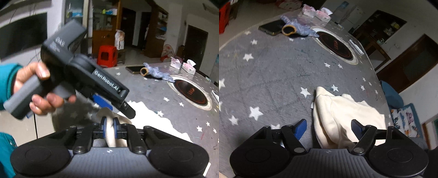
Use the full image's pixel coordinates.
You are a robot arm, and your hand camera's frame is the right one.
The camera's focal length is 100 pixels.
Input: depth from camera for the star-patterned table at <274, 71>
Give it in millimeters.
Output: I'd estimate 188 mm.
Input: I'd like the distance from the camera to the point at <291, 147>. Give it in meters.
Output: 0.061 m or so.
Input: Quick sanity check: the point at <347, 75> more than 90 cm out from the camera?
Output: No.
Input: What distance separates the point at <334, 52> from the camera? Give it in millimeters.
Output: Roughly 424 mm.
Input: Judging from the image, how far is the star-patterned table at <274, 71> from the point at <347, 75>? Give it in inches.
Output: ~9.8 in
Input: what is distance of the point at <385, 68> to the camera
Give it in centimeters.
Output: Maybe 225.8 cm.
